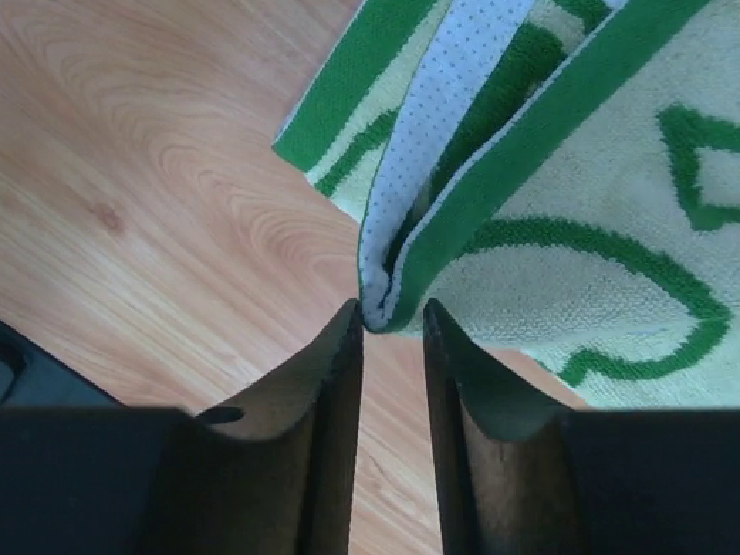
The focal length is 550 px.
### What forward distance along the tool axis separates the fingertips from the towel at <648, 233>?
~0.013m

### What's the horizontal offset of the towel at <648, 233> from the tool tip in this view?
Right: 0.067m

